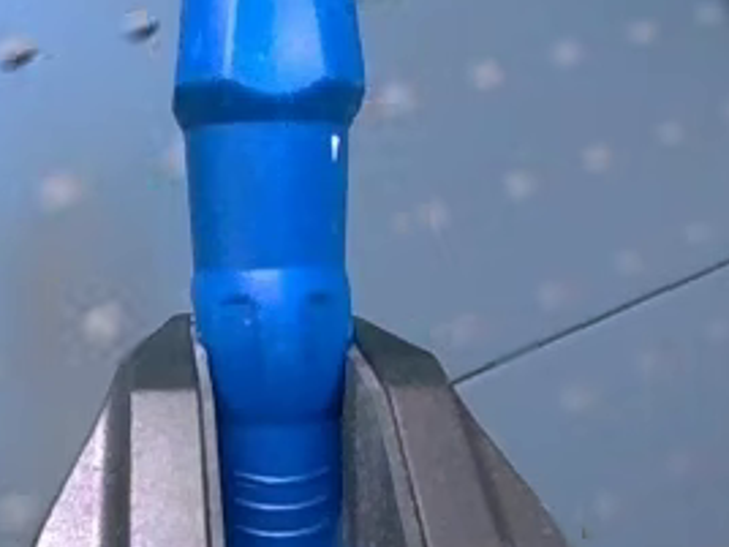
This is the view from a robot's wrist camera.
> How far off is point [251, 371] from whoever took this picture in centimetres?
11.6 centimetres.
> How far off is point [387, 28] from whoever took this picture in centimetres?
23.6 centimetres.
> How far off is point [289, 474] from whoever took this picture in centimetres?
11.8 centimetres.
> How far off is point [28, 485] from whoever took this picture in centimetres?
18.7 centimetres.
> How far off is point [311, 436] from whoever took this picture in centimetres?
11.9 centimetres.
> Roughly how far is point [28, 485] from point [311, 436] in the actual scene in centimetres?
8.9 centimetres.
